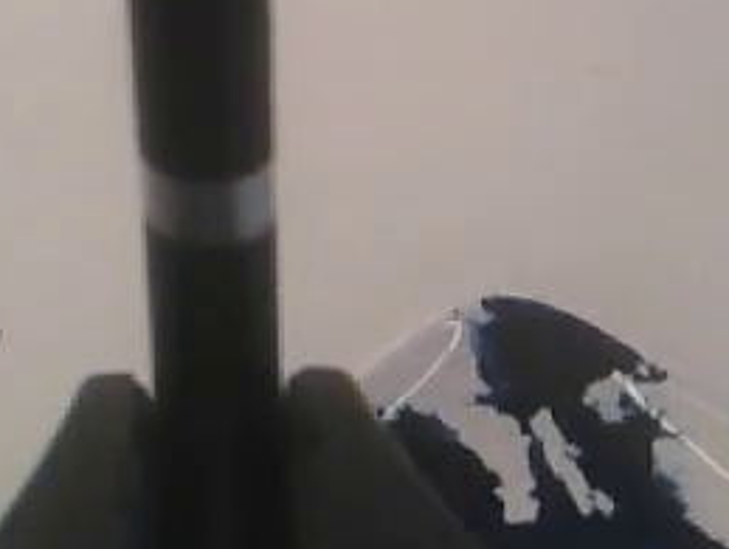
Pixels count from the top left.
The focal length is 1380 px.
From where this photo was taken, how far away is the point located at column 463, row 344, in inches? Format: JSON Answer: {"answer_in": 15.4}
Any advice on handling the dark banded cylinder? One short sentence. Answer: Grip it gently but firmly around the body so it doesn't slip or twist.
Which would the camera see as farther away: the surface at column 136, row 254 or the surface at column 530, row 432? Format: JSON Answer: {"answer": "surface at column 136, row 254"}
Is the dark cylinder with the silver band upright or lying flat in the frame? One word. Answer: Upright
What's the distance from my viewpoint to the surface at column 215, row 516, in inches? Format: JSON Answer: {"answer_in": 4.4}
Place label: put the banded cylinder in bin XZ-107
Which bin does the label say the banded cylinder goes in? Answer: Bin XZ-107
Measured from the camera, is the surface at column 651, row 105 farther than the surface at column 589, row 533? Format: JSON Answer: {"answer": true}
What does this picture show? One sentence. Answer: A blurry close-up of a dark cylinder with a silvery band between two dark gripper fingers, with a patchy dark blue and grey shape at lower right against a plain pale background.
